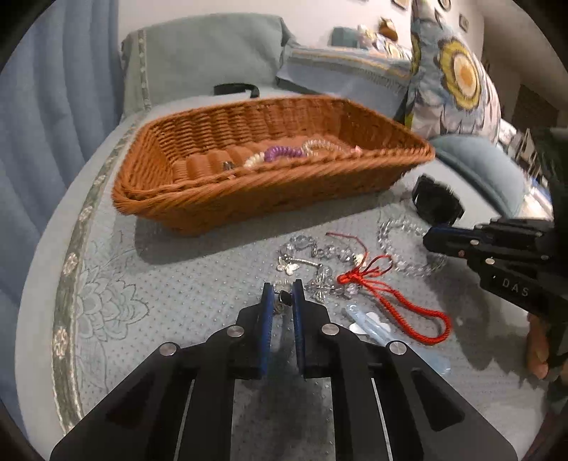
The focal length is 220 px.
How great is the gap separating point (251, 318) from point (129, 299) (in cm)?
10.5

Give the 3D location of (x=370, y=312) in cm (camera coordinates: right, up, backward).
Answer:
(5.7, -5.1, -13.0)

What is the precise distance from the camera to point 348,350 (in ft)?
0.216

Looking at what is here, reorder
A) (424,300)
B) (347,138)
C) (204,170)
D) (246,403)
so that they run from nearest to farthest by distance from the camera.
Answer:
(246,403), (424,300), (204,170), (347,138)

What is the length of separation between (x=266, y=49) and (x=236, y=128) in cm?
93.2

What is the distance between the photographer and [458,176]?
1.088 feet

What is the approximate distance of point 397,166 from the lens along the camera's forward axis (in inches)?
6.32

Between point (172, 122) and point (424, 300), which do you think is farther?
point (172, 122)

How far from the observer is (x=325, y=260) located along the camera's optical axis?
0.158 meters

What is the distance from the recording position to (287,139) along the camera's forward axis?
0.915ft

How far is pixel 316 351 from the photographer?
2.78 inches

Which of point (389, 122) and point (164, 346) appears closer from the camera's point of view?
point (164, 346)

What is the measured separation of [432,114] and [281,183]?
0.449m

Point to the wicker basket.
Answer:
(199, 209)

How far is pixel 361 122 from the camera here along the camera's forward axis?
25.9 centimetres

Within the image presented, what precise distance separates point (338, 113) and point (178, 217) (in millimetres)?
275

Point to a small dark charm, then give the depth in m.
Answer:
[284, 297], 0.133 m

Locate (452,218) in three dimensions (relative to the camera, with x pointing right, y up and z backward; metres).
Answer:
(0.172, 0.017, -0.173)

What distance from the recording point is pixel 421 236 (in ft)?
0.587
